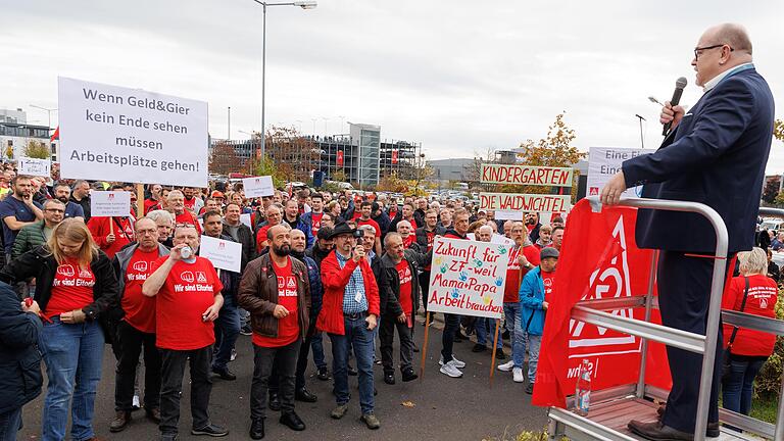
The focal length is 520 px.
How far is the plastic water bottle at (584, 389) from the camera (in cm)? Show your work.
Opposite edges: (584, 359), (581, 413)
Physical span ~ 25.4 cm
Span in pixels = sqrt((584 - 581)**2 + (413 - 359)**2) = 54 px
Depth = focal length * physical span / span in pixels = 520 * 25.4 / 54 = 244.6 cm
